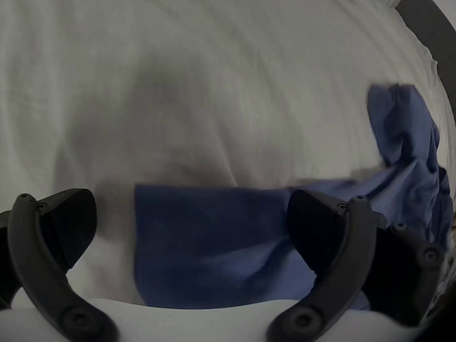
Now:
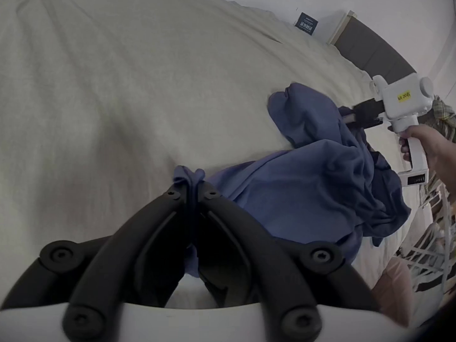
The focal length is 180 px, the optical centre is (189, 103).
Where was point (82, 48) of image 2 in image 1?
[97, 24]
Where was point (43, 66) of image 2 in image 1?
[41, 67]
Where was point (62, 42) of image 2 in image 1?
[68, 19]
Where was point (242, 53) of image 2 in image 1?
[327, 19]
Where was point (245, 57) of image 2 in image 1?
[332, 26]
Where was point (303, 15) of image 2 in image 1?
out of view
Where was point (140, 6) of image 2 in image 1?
out of view
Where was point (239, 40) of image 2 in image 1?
out of view
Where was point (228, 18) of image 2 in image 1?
out of view
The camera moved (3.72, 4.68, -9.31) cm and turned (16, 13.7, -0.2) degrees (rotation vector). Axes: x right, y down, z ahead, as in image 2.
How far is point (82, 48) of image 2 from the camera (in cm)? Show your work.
Match in image 1: (97, 24)
Lens distortion: too large to triangulate
Estimated depth ≈ 22.8 cm
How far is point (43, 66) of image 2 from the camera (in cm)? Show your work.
Match in image 1: (41, 67)
Lens distortion: too large to triangulate
Estimated depth ≈ 18.5 cm
